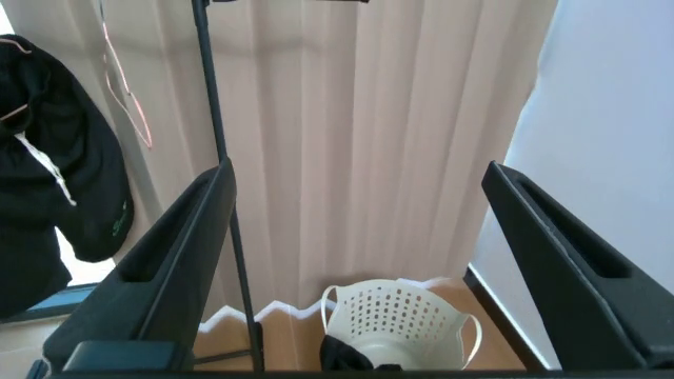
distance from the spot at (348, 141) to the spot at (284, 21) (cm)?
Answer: Just about 38.3 cm.
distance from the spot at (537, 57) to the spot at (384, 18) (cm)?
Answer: Just about 51.6 cm.
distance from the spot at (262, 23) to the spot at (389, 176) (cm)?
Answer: Just about 62.0 cm.
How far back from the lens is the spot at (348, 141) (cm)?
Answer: Its depth is about 106.2 cm.
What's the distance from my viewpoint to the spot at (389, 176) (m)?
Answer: Around 1.184 m.
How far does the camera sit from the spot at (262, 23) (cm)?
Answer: I'd say 84.4 cm.
